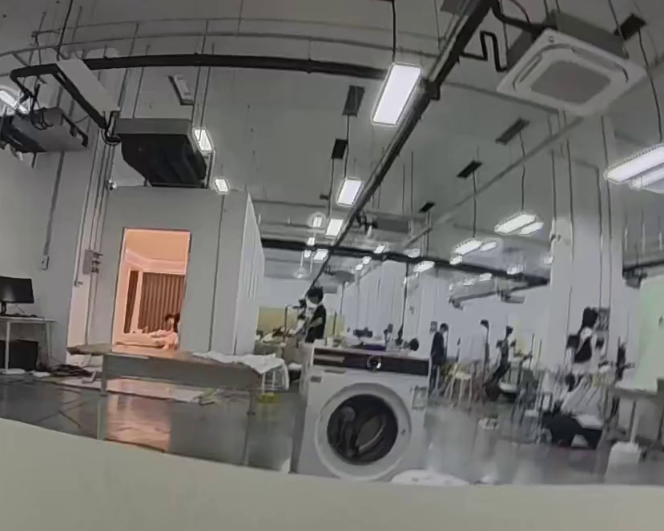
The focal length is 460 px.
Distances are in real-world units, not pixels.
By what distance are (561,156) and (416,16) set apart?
361.2cm

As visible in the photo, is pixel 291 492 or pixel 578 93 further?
pixel 578 93

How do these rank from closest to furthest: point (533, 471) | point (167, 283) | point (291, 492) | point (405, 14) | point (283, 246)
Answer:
point (291, 492)
point (533, 471)
point (405, 14)
point (167, 283)
point (283, 246)

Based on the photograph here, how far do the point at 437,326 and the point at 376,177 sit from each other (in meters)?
2.868

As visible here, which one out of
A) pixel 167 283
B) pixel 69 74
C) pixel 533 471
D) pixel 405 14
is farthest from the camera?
pixel 167 283

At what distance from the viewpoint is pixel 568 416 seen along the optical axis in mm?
4515

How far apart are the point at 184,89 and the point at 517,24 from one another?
20.846ft

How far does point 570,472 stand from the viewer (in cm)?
336.2

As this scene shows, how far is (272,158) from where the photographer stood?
30.589 ft

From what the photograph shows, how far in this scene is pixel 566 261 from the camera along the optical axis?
7120 mm

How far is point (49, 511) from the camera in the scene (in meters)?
0.500

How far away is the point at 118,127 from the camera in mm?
5561

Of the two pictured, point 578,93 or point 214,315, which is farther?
point 214,315

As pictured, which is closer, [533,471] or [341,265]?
[533,471]

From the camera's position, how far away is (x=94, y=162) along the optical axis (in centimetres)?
630.1

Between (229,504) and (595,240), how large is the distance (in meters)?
7.934

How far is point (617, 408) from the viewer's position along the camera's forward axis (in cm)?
610.6

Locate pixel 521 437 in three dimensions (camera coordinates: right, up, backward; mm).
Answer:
(2314, -1915, -4877)

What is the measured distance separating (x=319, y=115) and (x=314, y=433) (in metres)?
8.024

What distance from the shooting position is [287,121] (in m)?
9.203

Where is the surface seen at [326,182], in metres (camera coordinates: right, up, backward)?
(-0.086, 1.741, -9.461)

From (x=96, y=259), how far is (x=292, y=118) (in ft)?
16.012

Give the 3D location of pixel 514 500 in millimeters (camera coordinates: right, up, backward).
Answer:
(434, -499, -885)
